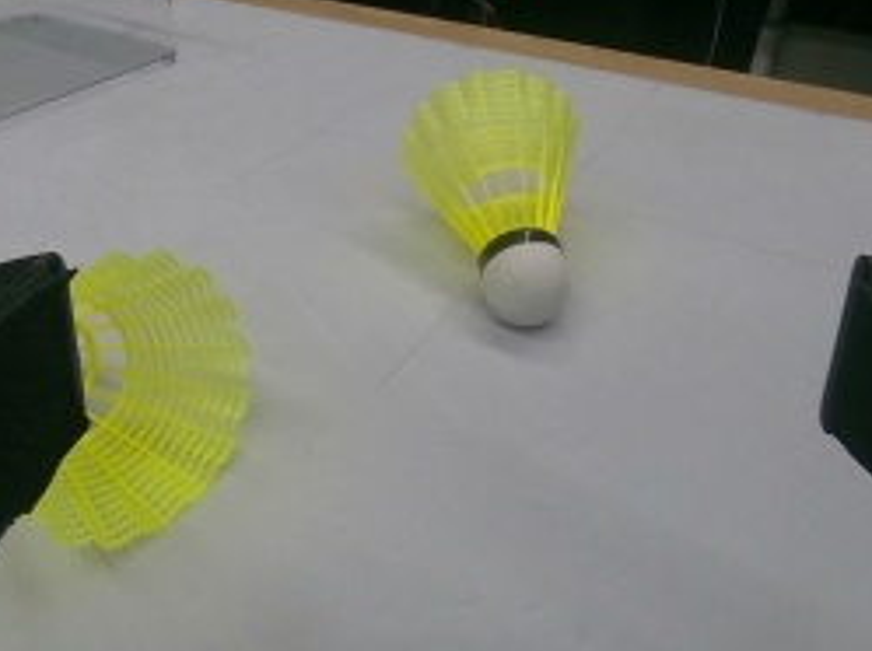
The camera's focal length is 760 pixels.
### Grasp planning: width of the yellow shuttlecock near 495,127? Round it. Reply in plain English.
I'd put it at 0.05m.

